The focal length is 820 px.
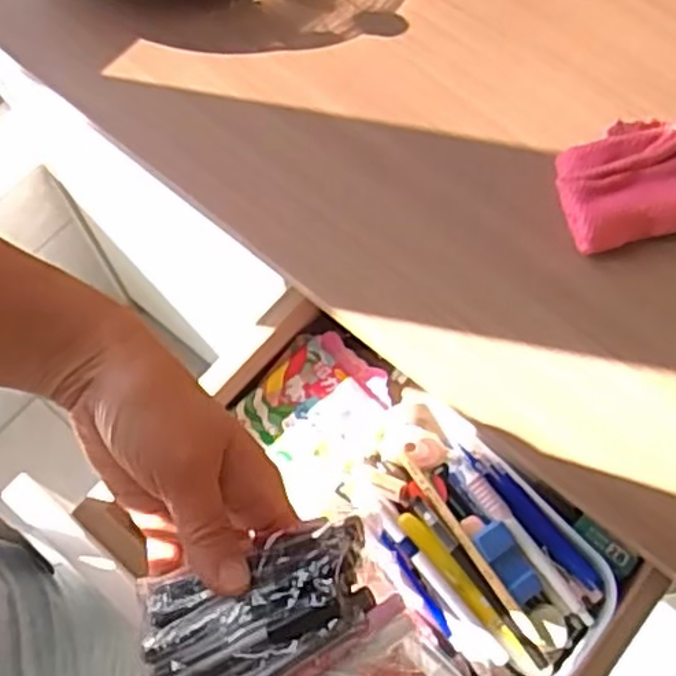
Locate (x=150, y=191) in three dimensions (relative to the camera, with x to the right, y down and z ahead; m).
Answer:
(-0.238, -0.186, 1.043)

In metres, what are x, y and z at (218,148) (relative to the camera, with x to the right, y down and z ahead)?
(-0.089, -0.142, 0.617)

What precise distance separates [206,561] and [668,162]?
0.42 m

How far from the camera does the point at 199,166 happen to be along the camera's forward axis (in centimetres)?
61.1

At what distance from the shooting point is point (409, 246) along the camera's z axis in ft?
1.92

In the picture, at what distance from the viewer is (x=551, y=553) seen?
583mm

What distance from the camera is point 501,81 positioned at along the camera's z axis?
24.90 inches

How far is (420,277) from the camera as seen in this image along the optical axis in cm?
57.5

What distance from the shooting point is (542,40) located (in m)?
0.65

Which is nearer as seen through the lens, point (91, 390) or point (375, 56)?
point (91, 390)

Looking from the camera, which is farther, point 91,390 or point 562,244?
point 562,244

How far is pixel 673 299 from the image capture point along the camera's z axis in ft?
1.88

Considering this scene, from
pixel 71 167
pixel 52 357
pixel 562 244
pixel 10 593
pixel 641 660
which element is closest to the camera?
pixel 52 357

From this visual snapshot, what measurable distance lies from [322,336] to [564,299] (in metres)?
0.20

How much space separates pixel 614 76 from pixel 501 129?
0.11 meters

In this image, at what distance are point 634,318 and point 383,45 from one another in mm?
288

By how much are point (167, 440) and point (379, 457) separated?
0.32 metres

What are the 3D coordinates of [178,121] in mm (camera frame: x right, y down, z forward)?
(-121, -165, 626)

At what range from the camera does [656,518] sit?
0.52 metres

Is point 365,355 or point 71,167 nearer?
point 365,355

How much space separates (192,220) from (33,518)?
22.72 inches

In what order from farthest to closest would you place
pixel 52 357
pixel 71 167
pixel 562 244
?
pixel 71 167
pixel 562 244
pixel 52 357

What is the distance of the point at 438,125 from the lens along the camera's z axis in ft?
2.03
